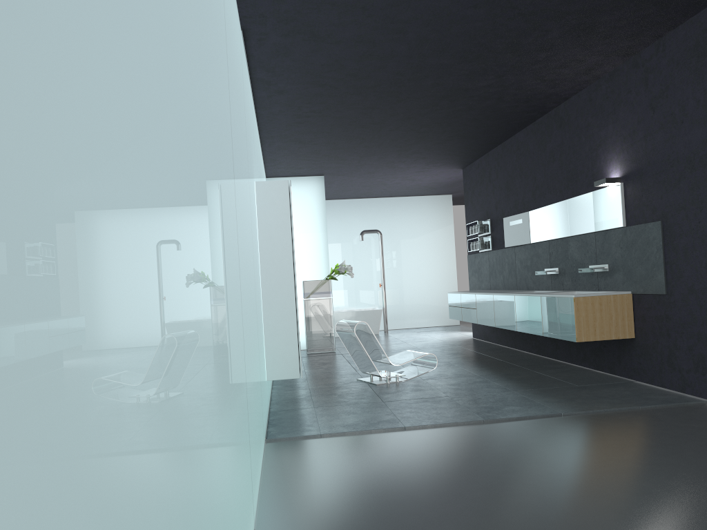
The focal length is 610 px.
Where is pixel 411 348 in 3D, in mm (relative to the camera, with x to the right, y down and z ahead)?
(1182, 1415, 12403)

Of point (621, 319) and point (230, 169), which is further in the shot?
point (621, 319)

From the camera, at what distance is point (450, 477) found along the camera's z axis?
14.0 ft

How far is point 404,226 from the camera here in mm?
17471

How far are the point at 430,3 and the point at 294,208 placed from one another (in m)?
8.22

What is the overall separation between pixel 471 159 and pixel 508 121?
3.00 metres

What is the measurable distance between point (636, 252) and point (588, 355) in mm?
1918

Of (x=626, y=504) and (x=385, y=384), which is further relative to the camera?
(x=385, y=384)

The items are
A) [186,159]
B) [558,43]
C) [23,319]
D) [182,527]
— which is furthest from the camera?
[558,43]

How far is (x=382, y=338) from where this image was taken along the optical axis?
14911 millimetres

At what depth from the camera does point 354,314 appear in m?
16.1

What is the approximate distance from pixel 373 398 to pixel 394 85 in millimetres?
3828

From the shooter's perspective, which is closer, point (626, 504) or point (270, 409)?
point (626, 504)

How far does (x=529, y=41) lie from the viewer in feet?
20.9

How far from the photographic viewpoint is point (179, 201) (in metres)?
1.56

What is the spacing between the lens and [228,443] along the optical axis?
7.88 ft

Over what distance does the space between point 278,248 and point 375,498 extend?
3489mm

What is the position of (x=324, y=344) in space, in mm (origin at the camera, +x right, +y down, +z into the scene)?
(-586, 1359, 12530)

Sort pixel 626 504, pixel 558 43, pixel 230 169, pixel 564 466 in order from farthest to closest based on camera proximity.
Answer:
pixel 558 43 > pixel 564 466 > pixel 626 504 > pixel 230 169

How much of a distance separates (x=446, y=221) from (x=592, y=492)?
46.4 ft

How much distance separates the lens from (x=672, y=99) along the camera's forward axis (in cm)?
638

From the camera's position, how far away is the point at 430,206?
17.6 m

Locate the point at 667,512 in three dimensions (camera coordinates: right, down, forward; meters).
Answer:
(1.77, 1.32, 3.45)
